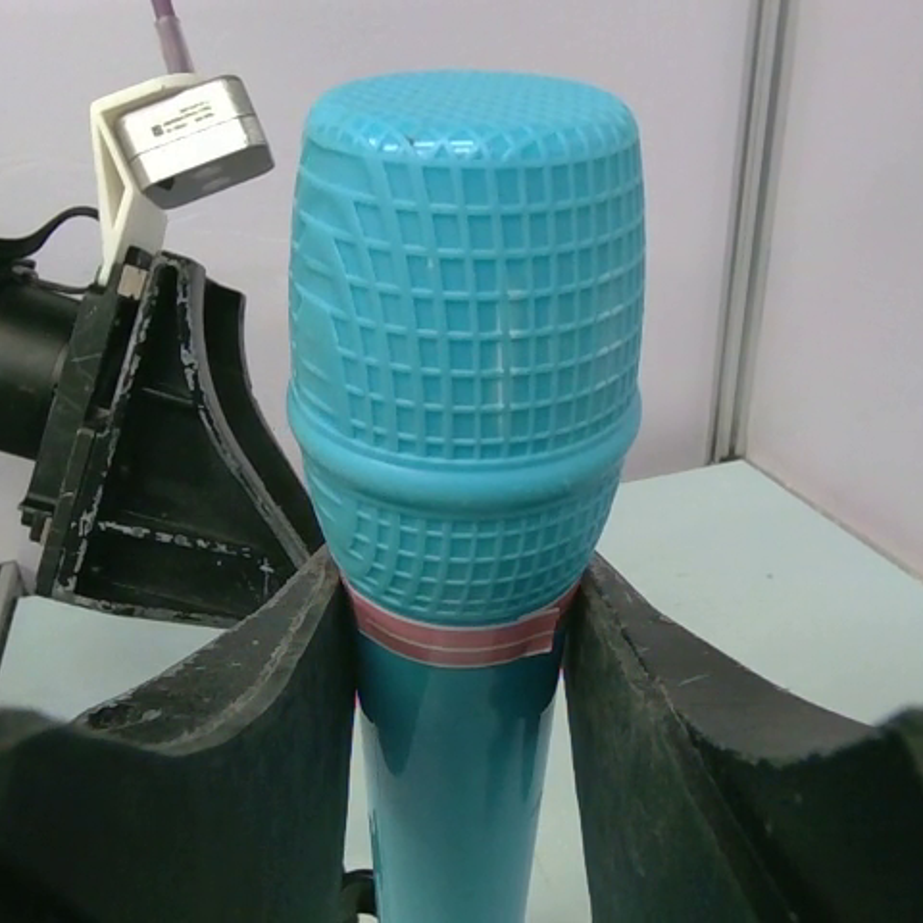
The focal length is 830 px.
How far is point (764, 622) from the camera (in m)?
0.624
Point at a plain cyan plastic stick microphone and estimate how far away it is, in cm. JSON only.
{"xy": [466, 270], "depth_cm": 8.2}
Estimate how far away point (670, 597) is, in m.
0.659
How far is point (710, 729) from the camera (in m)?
0.068
